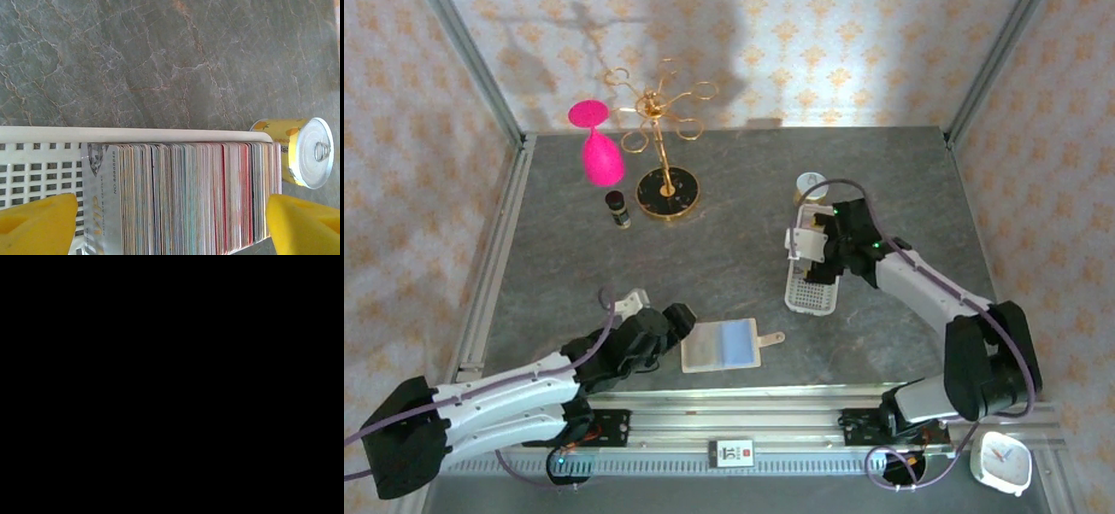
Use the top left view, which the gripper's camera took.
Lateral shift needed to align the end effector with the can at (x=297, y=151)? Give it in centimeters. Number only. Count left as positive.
-12.2

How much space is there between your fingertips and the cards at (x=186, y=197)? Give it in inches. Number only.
1.9

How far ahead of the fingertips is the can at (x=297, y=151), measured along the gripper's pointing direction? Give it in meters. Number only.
0.101

